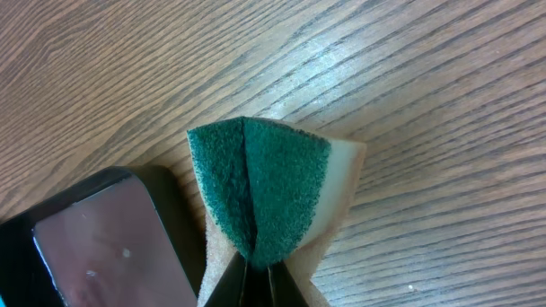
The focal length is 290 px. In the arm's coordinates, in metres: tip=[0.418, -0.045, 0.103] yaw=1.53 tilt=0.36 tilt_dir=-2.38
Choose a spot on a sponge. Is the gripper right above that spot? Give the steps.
Sponge: pixel (277, 171)
Spot straight below the gripper: (255, 267)
Error right in the picture ~ 0.008 m
Error up in the picture ~ 0.033 m
Picture right, in the arm's axes = (cos(yaw), sin(yaw)) = (cos(1.53), sin(1.53)) = (0.041, 0.999)
Picture up, in the arm's axes = (-sin(yaw), cos(yaw)) = (-0.999, 0.041)
Move = error right * picture right + error up * picture up = 0.008 * (0.041, 0.999) + 0.033 * (-0.999, 0.041) = (-0.033, 0.009) m
New position = tip + move = (0.418, -0.045) + (-0.033, 0.009) = (0.385, -0.036) m
Distance to move = sqrt((-0.033)**2 + 0.009**2) = 0.034 m
Lined up (within 0.02 m)? 0.034 >= 0.02, so no
